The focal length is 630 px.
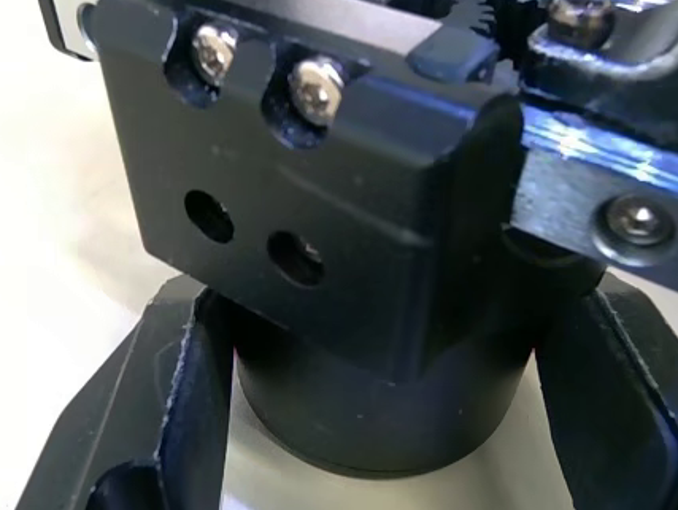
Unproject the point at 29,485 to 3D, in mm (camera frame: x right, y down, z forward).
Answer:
(-28, 21, 56)

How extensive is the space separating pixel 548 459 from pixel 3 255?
0.100 meters

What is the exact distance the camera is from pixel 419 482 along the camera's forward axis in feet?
0.291

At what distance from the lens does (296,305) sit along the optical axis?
0.056 m

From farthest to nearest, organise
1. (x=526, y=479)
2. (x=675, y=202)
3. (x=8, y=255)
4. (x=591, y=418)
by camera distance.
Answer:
(x=8, y=255) > (x=526, y=479) > (x=591, y=418) > (x=675, y=202)

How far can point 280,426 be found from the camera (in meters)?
0.084

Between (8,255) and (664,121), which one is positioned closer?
(664,121)

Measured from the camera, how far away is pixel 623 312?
0.229 ft

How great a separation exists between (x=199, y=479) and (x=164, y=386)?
0.011 metres

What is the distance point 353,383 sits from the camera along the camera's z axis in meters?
0.068

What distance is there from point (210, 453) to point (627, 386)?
0.046 m

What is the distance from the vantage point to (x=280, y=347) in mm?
70

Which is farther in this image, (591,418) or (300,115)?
(591,418)

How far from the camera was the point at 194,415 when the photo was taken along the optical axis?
6.5 cm

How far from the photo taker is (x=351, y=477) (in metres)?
0.088

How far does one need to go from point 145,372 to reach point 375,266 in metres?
0.030

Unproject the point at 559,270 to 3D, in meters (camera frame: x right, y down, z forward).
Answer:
(0.020, 0.001, 0.058)

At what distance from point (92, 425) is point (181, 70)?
35 mm

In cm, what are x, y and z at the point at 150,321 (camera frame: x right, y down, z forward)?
(-2.2, 0.8, 7.1)

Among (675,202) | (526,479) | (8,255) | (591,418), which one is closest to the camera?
(675,202)

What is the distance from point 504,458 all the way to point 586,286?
0.130 feet

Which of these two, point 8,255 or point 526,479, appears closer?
point 526,479

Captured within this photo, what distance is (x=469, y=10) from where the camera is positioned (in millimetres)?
61
